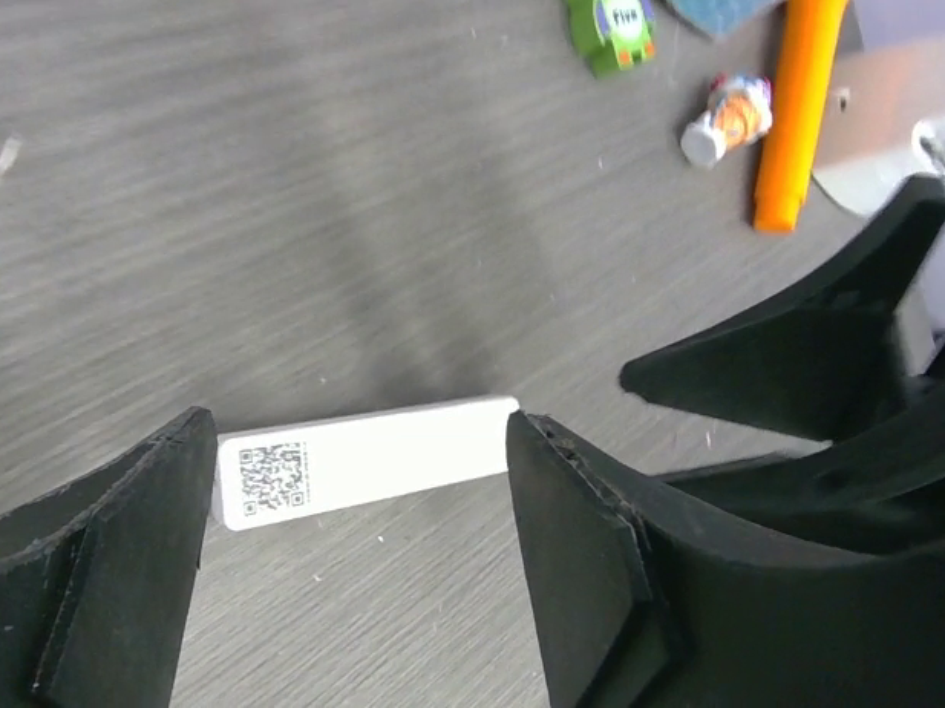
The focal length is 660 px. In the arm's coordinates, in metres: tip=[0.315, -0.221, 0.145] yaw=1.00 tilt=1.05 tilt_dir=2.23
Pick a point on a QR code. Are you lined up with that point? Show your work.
QR code: pixel (273, 466)
Spot straight below the gripper: (205, 414)
Offset right in the picture ≈ 0.021 m
Offset up in the picture ≈ -0.020 m
Picture right, in the arm's axes = (cos(yaw), sin(yaw)) = (cos(1.00), sin(1.00)) = (0.540, 0.841)
Picture up, in the arm's axes = (-sin(yaw), cos(yaw)) = (-0.841, 0.540)
Move = offset right × picture right + offset up × picture up = 0.021 × (0.540, 0.841) + (-0.020) × (-0.841, 0.540) = (0.028, 0.007) m
Goal = tip + move = (0.315, -0.221) + (0.028, 0.007) = (0.343, -0.214) m
Distance to move = √(0.028² + 0.007²) = 0.029 m
Lined up (within 0.02 m)? 0.029 ≥ 0.02, so no
